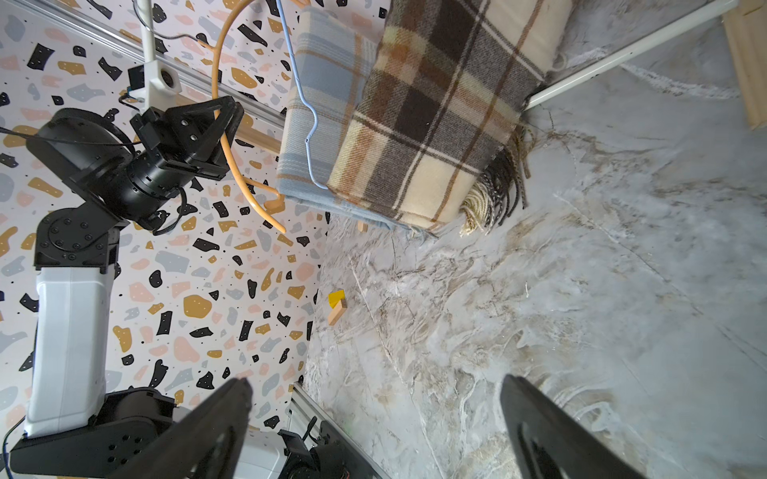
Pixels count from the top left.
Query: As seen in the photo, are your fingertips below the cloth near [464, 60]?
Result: Yes.
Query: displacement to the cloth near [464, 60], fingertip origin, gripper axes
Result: 3.6 inches right, 4.7 inches up and 11.1 inches forward from the fingertips.
